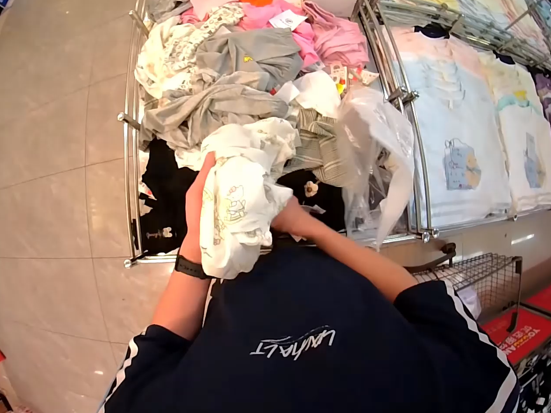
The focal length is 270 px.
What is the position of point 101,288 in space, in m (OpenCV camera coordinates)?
(-1.088, 0.530, 1.385)

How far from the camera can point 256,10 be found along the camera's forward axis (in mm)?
590

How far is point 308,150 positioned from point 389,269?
13.82 inches

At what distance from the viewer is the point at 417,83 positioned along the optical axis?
719mm

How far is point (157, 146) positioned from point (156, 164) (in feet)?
0.185

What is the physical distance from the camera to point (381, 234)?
537 millimetres

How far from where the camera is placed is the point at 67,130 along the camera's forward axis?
1.425 meters

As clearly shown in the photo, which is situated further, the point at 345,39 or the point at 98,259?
the point at 98,259

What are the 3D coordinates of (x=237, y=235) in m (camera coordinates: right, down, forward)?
(-0.045, 0.035, 0.317)

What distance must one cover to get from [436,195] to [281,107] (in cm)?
54.6

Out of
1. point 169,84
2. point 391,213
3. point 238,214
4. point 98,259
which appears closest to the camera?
point 238,214

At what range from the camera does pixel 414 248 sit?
1488mm

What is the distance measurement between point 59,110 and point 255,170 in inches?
81.49

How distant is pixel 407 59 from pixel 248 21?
0.535 metres

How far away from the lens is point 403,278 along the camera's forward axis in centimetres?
41.0

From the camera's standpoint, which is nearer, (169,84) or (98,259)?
(169,84)

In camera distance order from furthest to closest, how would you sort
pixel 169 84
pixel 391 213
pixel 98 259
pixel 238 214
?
pixel 98 259 > pixel 169 84 > pixel 391 213 > pixel 238 214

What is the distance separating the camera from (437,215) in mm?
731

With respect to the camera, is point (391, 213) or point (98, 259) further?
point (98, 259)

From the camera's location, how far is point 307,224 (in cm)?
49.4

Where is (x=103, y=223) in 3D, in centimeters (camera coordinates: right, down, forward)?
(-104.5, 10.2, 139.7)

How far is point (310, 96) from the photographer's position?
651mm

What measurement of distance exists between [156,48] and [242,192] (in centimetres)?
60.6
